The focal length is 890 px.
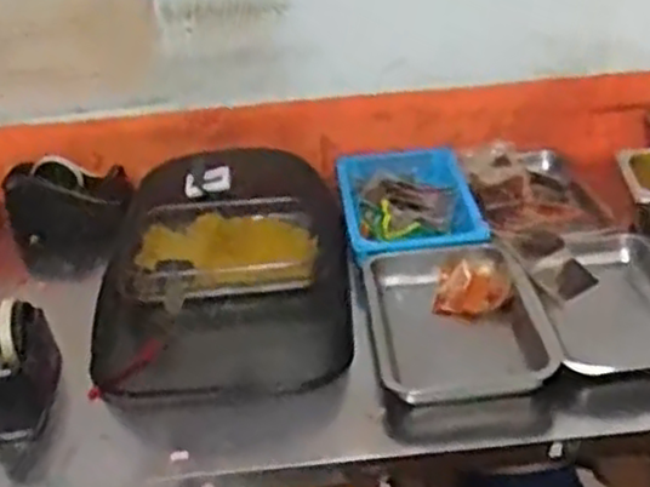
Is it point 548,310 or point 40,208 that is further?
point 40,208

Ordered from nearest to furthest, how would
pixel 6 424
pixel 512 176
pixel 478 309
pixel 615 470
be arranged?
1. pixel 6 424
2. pixel 478 309
3. pixel 512 176
4. pixel 615 470

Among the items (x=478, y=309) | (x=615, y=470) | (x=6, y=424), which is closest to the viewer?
(x=6, y=424)

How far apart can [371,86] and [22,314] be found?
675 millimetres

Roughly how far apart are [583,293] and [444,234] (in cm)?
22.5

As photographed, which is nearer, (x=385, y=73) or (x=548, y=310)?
(x=548, y=310)

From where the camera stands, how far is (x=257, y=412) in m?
1.203

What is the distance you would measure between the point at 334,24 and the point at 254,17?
0.128 meters

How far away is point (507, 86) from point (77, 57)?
709 mm

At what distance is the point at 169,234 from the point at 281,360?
0.910ft

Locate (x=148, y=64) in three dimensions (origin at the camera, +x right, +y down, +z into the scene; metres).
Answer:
(-0.285, -0.289, 1.453)

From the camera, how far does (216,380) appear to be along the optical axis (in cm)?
119.2

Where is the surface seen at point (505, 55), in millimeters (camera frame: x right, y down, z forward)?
(302, -316, 1486)

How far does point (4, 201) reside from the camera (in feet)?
4.796

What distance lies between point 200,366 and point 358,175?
463mm

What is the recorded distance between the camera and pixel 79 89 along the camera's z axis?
57.28 inches

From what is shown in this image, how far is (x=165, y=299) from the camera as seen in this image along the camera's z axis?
1.113 m

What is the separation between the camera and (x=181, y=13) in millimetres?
1414

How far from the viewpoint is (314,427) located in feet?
3.958

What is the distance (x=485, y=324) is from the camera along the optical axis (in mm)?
1171

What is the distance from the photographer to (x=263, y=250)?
1.468 m

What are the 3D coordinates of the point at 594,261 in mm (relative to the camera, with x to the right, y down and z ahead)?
(384, 25, 1257)

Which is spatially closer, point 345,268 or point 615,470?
point 345,268
